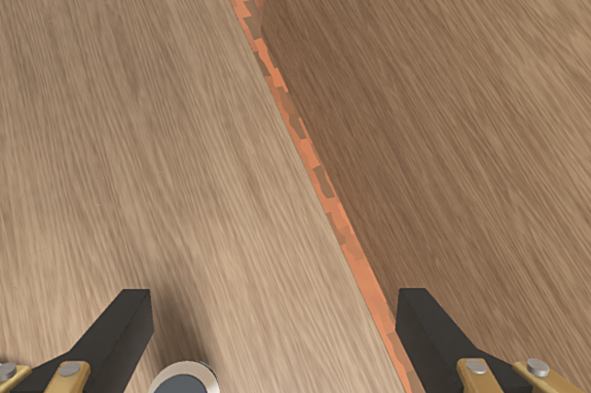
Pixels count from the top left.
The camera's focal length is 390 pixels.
### What lateral offset separates point column 317, row 350 from the gripper's fingertips?
1. left 34 mm 2. right 34 mm
2

### Please report the left/right offset of point column 22, row 101 from the gripper.
1. left 235 mm 2. right 235 mm
1

### Q: lateral offset of point column 178, row 55 from the end effector's fingertips.
1. left 102 mm 2. right 102 mm
1

### How far must the end effector move forward until its tips are level with point column 317, row 350?
1. 153 mm 2. 228 mm
1

### Along the line the hand is pointing, how far ahead of the fingertips does point column 22, row 101 lie?
1. 90 mm 2. 258 mm 3. 152 mm 4. 436 mm
2

